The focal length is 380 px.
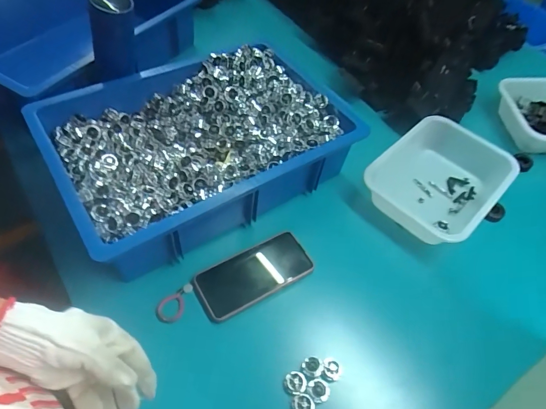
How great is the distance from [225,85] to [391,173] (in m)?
0.348

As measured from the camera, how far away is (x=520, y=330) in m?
0.594

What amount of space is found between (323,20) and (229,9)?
29.1 cm

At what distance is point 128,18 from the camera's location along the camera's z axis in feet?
2.063

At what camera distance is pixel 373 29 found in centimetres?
99.1

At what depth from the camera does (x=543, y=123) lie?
0.938 m

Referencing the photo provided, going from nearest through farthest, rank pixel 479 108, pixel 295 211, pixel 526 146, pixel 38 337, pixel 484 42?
pixel 38 337 < pixel 295 211 < pixel 526 146 < pixel 479 108 < pixel 484 42

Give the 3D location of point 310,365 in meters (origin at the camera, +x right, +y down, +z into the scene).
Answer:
(0.048, 0.208, 0.488)

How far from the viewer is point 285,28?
1.061 metres

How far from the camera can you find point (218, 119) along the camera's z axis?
26.46 inches

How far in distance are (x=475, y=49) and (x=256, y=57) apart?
660 mm

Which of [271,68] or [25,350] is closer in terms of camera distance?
[25,350]

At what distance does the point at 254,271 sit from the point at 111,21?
1.541ft

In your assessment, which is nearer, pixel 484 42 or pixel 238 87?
pixel 238 87

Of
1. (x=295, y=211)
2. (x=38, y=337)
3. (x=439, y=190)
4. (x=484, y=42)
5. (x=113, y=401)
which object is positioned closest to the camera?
(x=38, y=337)

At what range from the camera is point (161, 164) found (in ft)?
1.859

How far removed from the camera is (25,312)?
13.69 inches

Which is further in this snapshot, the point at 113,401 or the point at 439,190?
the point at 439,190

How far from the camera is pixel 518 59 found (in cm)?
123.0

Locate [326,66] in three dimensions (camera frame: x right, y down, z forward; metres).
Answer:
(0.133, -0.346, 0.948)

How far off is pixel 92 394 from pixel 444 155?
74.3cm

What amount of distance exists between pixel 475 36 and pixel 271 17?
56.3 cm

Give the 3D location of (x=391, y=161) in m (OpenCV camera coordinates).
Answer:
(0.227, -0.082, 0.730)
